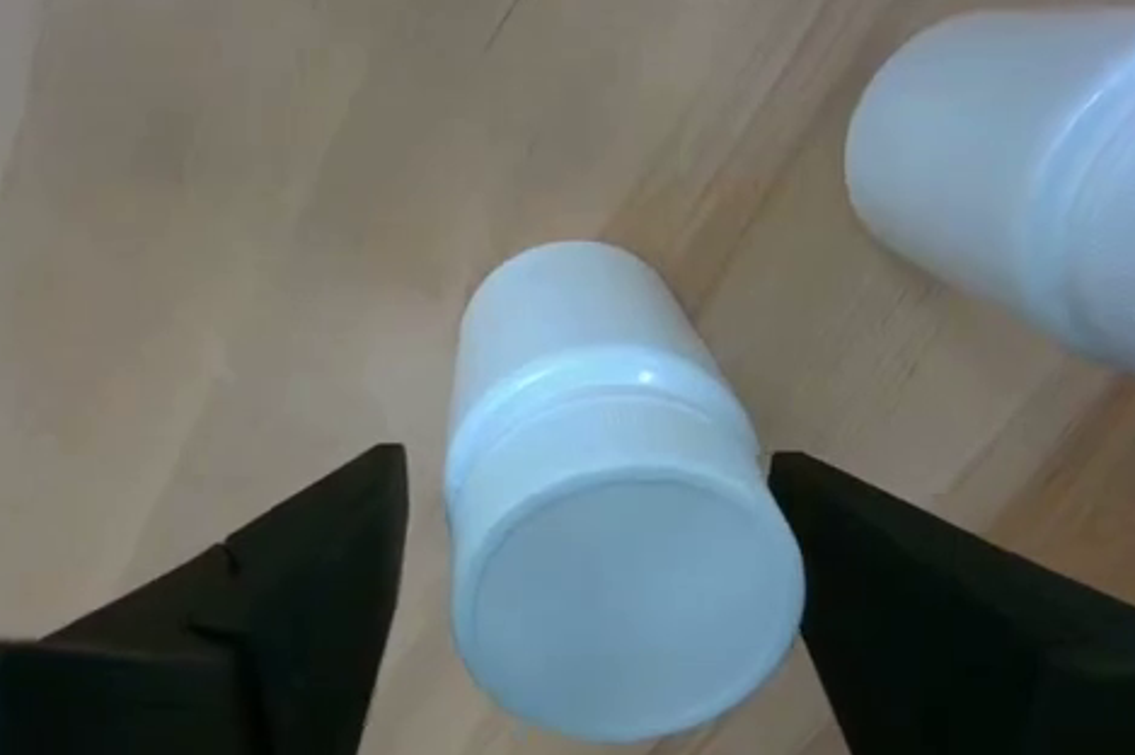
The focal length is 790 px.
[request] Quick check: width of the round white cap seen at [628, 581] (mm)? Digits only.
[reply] 33
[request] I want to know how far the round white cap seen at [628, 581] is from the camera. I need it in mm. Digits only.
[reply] 74
